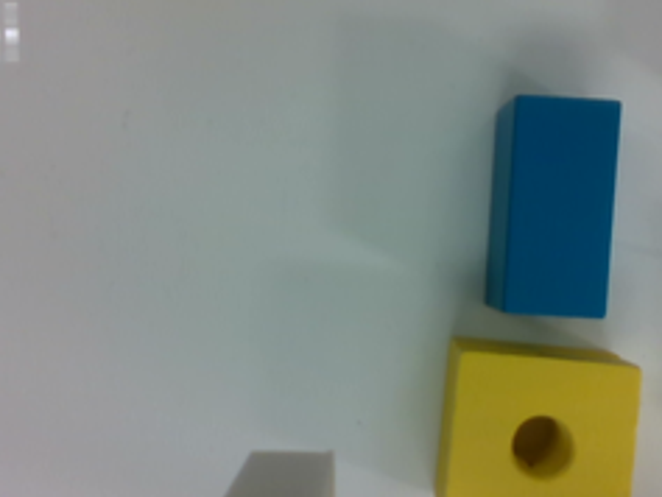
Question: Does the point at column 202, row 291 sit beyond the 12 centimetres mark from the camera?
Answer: yes

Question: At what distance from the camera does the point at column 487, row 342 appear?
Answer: about 25.7 centimetres

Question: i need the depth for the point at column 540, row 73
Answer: about 25.8 centimetres

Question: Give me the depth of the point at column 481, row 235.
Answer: about 26.1 centimetres

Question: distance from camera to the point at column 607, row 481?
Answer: about 23.2 centimetres

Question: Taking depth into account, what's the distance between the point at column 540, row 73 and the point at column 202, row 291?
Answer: about 12.3 centimetres

